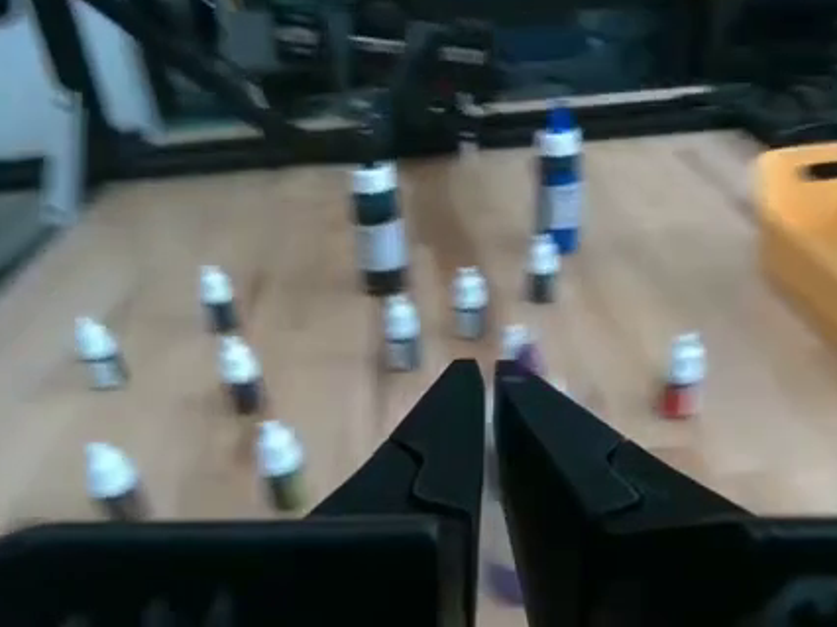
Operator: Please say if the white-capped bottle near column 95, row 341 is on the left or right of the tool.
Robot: Left, no doubt.
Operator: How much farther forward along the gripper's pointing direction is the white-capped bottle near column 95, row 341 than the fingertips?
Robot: Around 250 millimeters forward.
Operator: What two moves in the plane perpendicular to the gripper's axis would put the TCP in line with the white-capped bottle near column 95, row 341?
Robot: Shift 215 millimeters left and 117 millimeters down.
